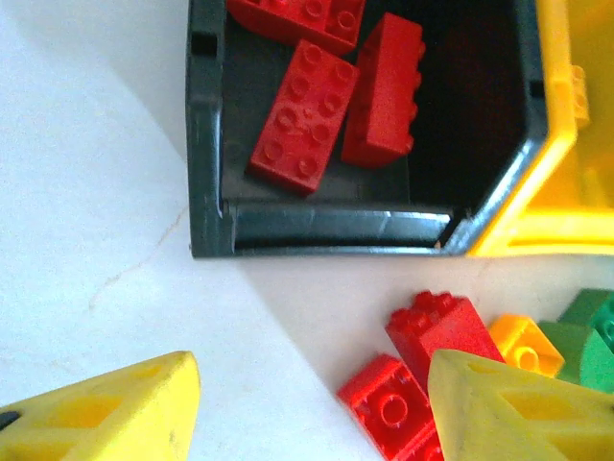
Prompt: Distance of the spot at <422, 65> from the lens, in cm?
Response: Approximately 18.7 cm.

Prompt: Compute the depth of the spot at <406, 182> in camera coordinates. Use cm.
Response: Looks like 19.7 cm.

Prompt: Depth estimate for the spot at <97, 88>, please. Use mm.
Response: The camera is 165 mm from the spot at <97, 88>.

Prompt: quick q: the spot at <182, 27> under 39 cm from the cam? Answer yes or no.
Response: yes

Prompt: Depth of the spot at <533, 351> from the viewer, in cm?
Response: Roughly 19.0 cm from the viewpoint.

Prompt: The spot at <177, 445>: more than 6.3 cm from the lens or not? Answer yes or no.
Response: yes

